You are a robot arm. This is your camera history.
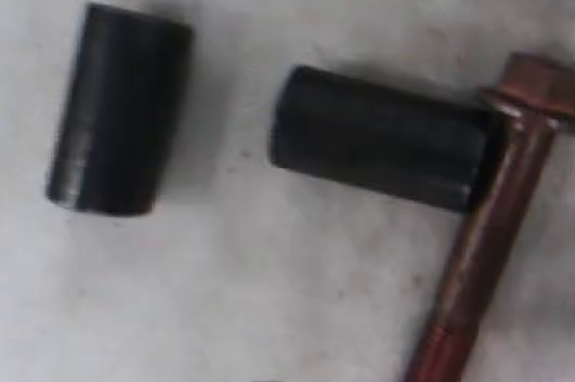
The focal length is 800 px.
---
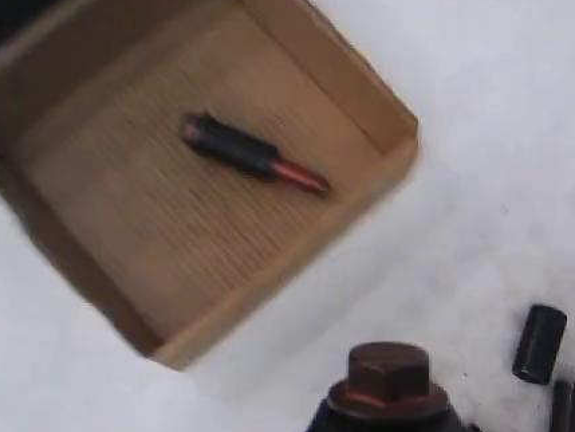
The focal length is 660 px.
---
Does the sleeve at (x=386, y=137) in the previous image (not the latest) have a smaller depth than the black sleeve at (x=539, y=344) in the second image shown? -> yes
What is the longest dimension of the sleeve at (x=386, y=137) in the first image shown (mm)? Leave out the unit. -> 36
